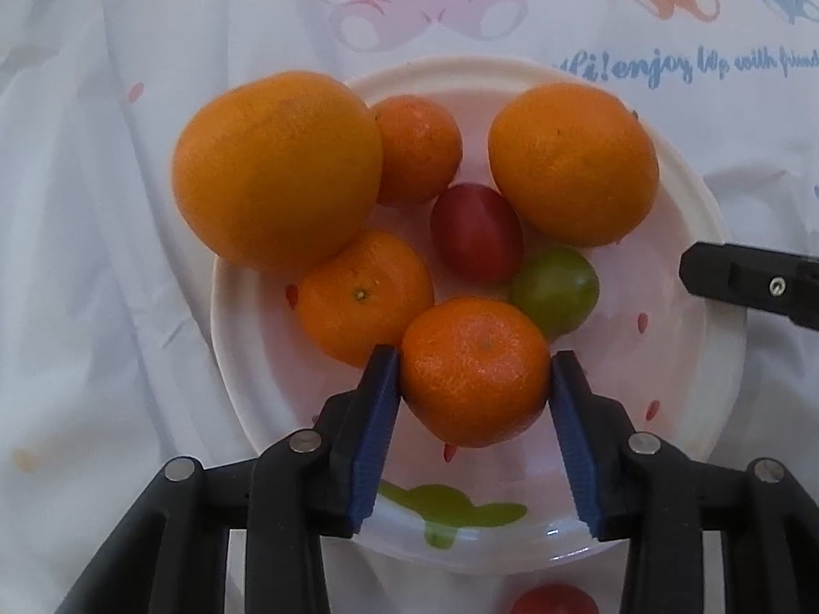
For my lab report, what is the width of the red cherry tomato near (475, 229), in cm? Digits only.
3.2

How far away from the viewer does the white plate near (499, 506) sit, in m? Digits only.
0.125

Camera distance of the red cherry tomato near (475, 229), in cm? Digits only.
14.8

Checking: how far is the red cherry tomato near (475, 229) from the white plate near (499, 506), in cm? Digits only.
9.4

